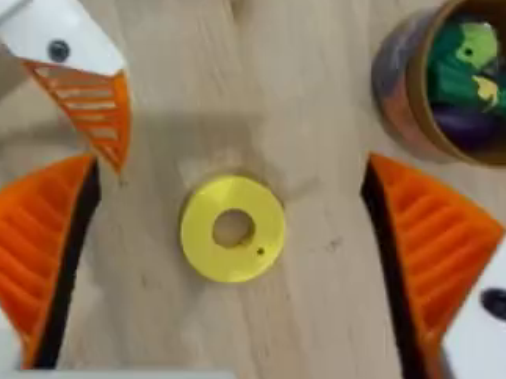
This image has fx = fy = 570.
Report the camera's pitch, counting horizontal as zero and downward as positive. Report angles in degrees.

73

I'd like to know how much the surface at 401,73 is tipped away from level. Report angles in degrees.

84

